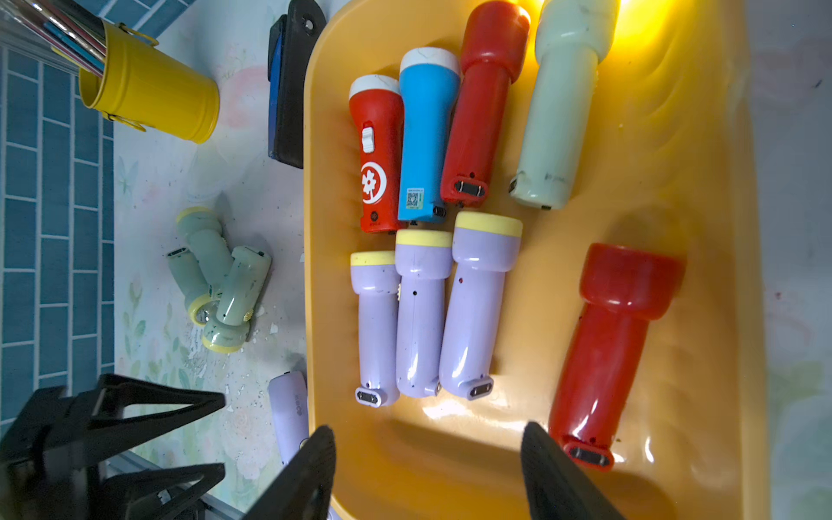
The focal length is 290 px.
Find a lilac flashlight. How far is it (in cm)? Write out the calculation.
Position in the image: (486, 235)
Opposite edges: (463, 397), (490, 214)
Size in the image = √((490 - 463)² + (397 - 214)²) = 185 px
Real size ≈ 11.7 cm
Distance from the camera = focal length × real size / size in the image = 290 × 11.7 / 185 = 18.3 cm
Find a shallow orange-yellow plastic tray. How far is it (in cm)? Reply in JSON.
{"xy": [665, 190], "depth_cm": 17.9}
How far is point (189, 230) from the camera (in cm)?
38.8
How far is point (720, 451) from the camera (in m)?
0.132
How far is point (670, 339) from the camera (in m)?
0.174
